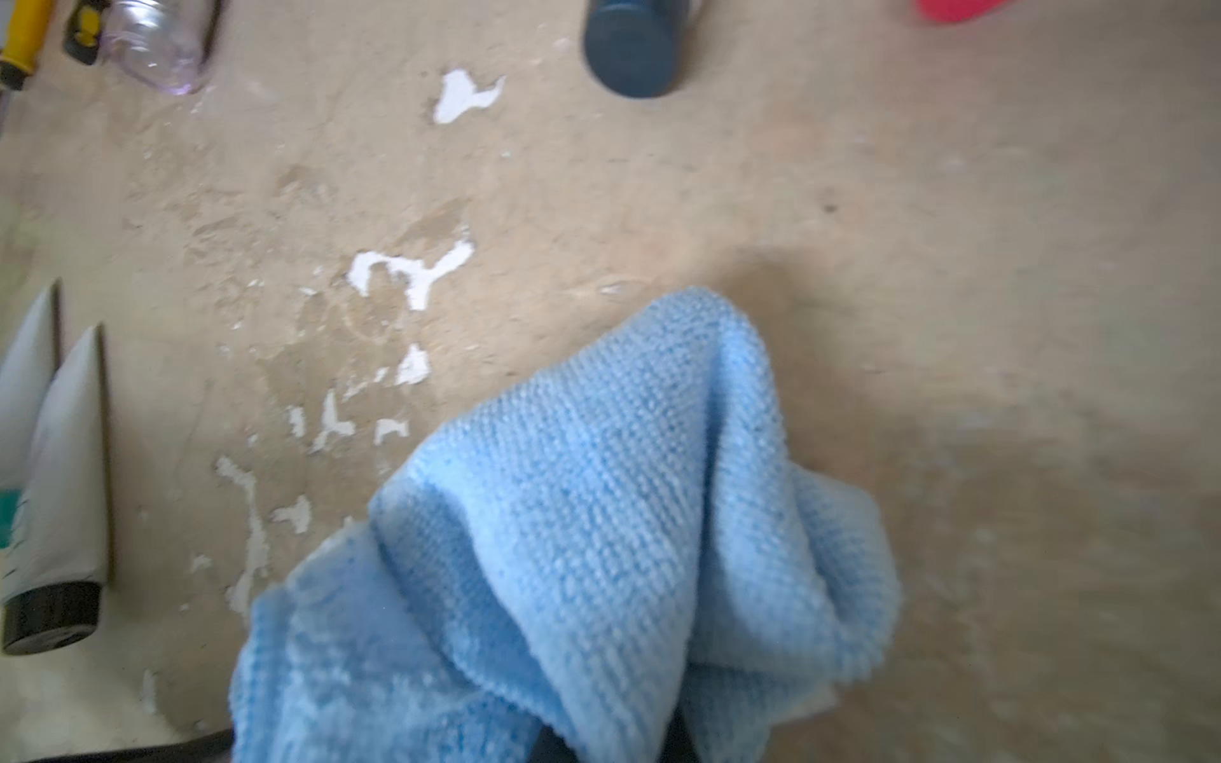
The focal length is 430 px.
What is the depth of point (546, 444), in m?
0.078
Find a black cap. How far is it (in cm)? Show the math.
Location: (633, 30)
Endpoints: (584, 48), (680, 48)
Size in the image = 680 − 584 = 96 px
Actual size ≈ 2.5 cm
Depth = focal length × actual size / size in the image = 430 × 2.5 / 96 = 11.2 cm
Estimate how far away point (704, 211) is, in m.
0.121
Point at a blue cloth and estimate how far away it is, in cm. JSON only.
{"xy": [612, 491], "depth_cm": 7.2}
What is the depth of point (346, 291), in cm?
17.4
